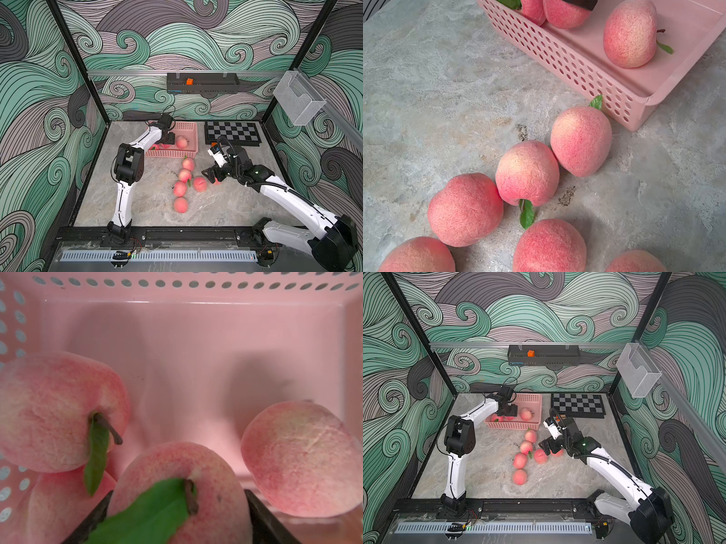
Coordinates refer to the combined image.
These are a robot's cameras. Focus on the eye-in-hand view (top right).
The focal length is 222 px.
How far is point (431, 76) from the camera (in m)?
0.404
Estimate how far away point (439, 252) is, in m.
0.244
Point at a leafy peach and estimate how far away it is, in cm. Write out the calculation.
Position in the image: (564, 9)
Endpoints: (543, 5), (582, 24)
Size in the image = √((582 - 543)² + (24 - 5)²) = 43 px
True size ≈ 6.2 cm
Depth = focal length · true size / size in the image = 222 · 6.2 / 43 = 32.0 cm
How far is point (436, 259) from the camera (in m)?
0.238
